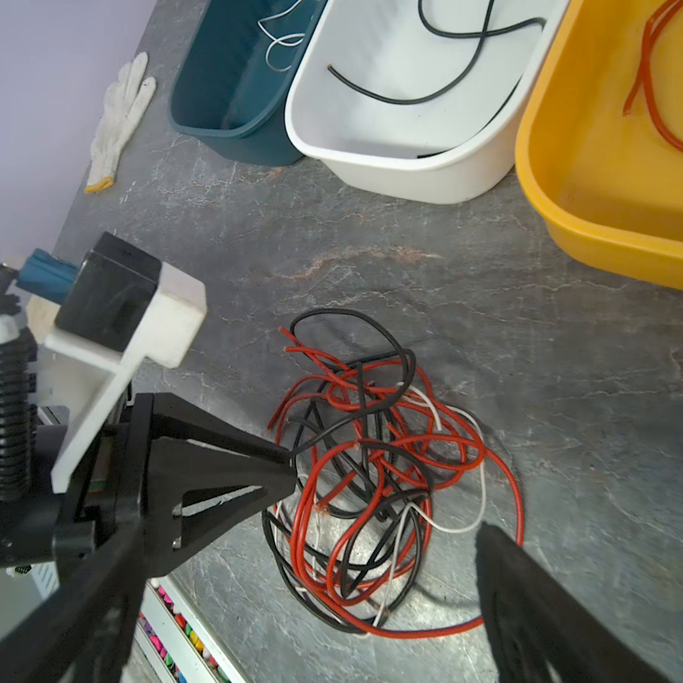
Sideways distance, fingertips to the yellow bin near [661, 217]?
(a) 183 millimetres to the right
(b) 183 millimetres to the left
-> (a) 183 millimetres to the right
Does the TCP fall short of the yellow bin near [661, 217] after 60 millimetres along its heading?
(a) No
(b) Yes
-> (b) Yes
